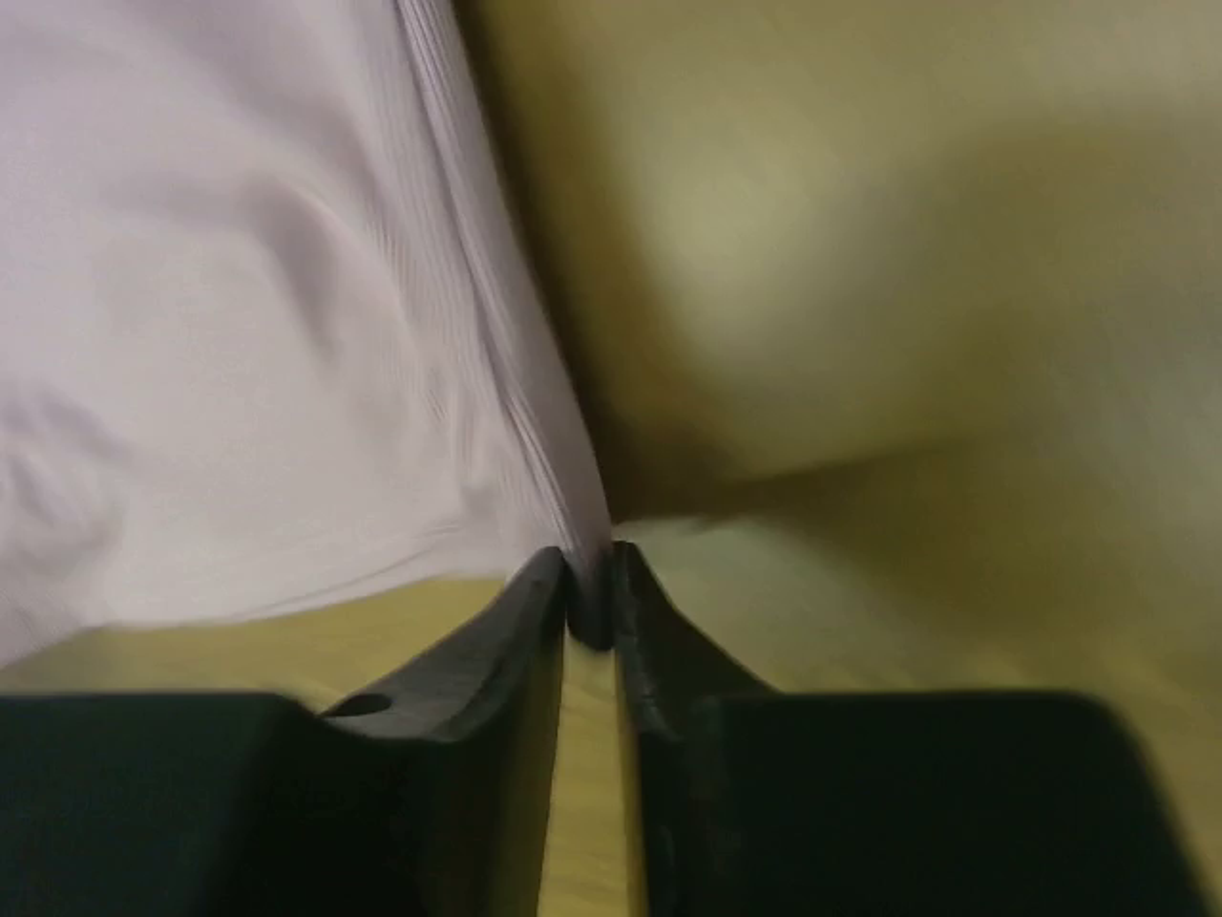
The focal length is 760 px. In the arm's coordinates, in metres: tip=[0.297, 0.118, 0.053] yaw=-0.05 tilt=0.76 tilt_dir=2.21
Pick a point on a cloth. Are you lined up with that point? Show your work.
Cloth: pixel (287, 396)
Spot straight below the gripper: (590, 559)
Offset right in the picture: about -0.093 m
Offset up in the picture: about 0.022 m
Picture right, in the arm's axes = (cos(yaw), sin(yaw)) = (cos(-0.05), sin(-0.05)) = (0.999, -0.050)
Picture up, in the arm's axes = (-sin(yaw), cos(yaw)) = (0.050, 0.999)
Move = offset right * picture right + offset up * picture up = -0.093 * (0.999, -0.050) + 0.022 * (0.050, 0.999) = (-0.092, 0.027) m
New position = tip + move = (0.297, 0.118) + (-0.092, 0.027) = (0.205, 0.145) m
Distance to move = sqrt((-0.092)^2 + 0.027^2) = 0.096 m
Lined up (within 0.02 m)? 0.096 >= 0.02, so no
